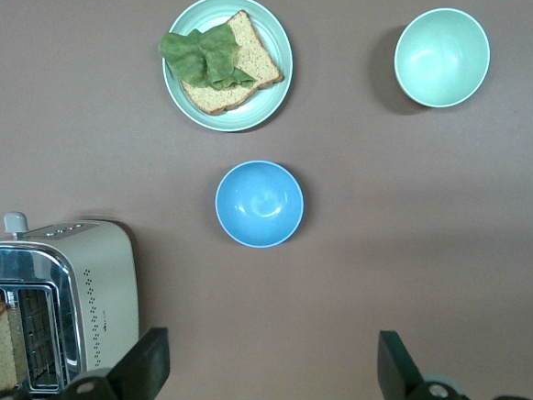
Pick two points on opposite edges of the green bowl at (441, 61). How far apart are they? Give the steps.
Physical span ~ 13.2 cm
Opposite edges: (394, 57), (489, 57)
Span in pixels = 489 - 394 = 95 px
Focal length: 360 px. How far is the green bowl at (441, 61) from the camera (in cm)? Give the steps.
Depth = focal length * physical span / span in pixels = 360 * 13.2 / 95 = 50.0 cm
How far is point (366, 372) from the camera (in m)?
0.639
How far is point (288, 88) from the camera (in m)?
0.566
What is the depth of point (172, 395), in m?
0.658
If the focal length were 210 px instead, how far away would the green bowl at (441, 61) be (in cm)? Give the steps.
Depth = focal length * physical span / span in pixels = 210 * 13.2 / 95 = 29.2 cm
